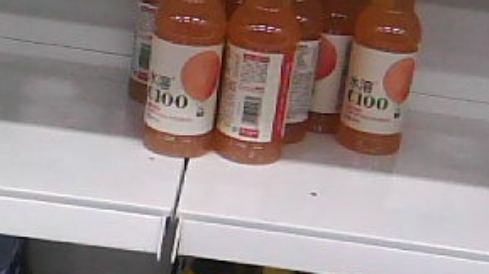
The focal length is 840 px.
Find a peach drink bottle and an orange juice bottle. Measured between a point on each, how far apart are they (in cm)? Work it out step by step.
Peach drink bottle: at (192, 22), depth ≈ 70.5 cm
Orange juice bottle: at (386, 29), depth ≈ 78.1 cm
Difference in the image plane ≈ 17.6 cm
Depth difference = 78.1 − 70.5 = 7.6 cm
Total distance = √(difference in the image plane² + depth difference²) = √(17.6² + 7.6²) = 19.2 cm
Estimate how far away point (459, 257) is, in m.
0.65
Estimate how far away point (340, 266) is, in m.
0.65
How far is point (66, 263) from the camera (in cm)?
106.2
